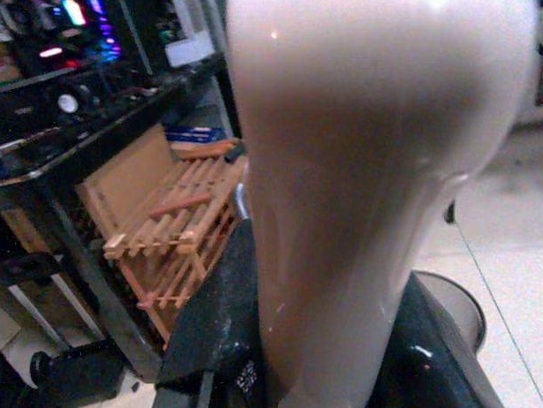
> Depth to the point at <133, 224>, please. In centimetres, please.
89.5 centimeters
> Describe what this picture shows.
A large, pale, rounded object fills the middle of the view in front of a black gripper, with a slatted wooden rack, a dark desk and a tiled floor behind it.
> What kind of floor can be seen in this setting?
The floor is covered in pale, light-coloured tiles.
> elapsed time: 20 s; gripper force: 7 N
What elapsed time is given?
20 s
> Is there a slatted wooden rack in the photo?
Yes, a slatted wooden rack stands to the left of centre.
